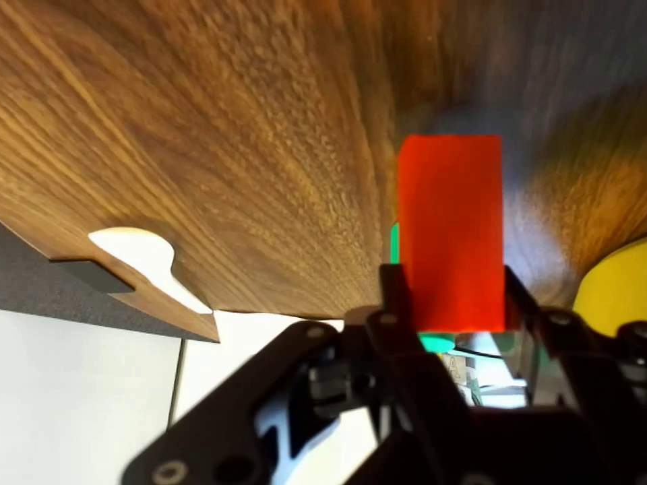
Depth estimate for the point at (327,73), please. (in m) About 0.158m
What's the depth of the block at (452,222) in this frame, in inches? About 5.9in
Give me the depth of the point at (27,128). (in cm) About 19.2cm
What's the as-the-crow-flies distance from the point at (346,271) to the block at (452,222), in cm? About 15.5cm
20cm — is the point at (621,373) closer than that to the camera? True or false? True
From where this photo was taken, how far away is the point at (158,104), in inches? About 6.9in
